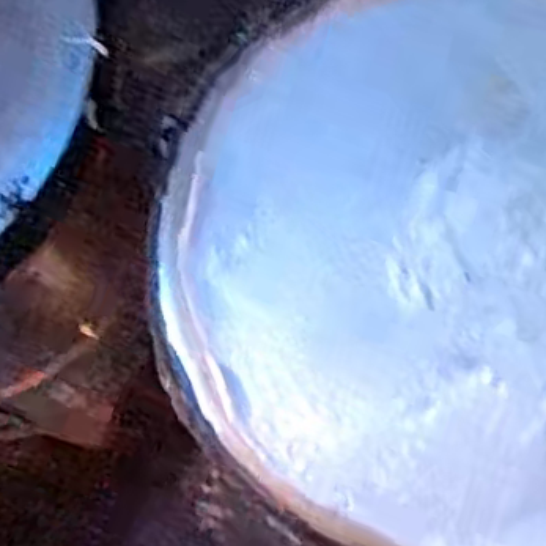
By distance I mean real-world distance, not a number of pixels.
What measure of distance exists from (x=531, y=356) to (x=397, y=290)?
0.267ft

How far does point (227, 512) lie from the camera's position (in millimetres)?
1030

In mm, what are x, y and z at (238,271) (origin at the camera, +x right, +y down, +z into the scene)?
(-19, -1, 516)

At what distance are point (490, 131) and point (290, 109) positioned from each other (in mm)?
120

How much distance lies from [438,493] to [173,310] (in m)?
0.175

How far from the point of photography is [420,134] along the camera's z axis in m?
0.540

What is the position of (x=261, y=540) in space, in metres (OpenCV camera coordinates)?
(-0.011, 0.301, 1.029)

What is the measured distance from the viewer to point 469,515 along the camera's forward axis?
0.469 metres

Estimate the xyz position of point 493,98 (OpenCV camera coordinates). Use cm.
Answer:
(13.4, -10.6, 54.2)

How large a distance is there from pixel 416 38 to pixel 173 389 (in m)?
0.261

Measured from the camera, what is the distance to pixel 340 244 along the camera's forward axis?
1.686ft

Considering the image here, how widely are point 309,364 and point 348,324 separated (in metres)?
0.030

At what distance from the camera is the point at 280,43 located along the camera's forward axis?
563mm

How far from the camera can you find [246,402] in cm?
49.8

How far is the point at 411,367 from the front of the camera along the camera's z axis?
48.6 centimetres

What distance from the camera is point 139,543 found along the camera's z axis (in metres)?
1.031

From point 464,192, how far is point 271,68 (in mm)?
143

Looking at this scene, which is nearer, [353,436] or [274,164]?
[353,436]

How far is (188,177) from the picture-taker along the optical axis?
0.541 meters

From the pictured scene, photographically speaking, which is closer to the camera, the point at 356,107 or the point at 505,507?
the point at 505,507
